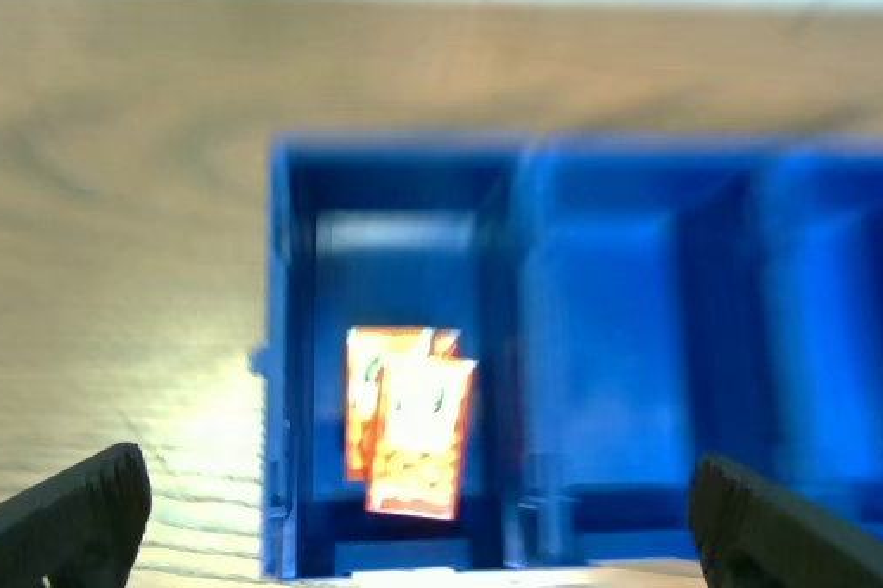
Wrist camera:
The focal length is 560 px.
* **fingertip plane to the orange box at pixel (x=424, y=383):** 116mm
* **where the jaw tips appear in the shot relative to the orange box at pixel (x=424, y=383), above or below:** below
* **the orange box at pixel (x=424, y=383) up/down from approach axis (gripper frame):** down by 66mm
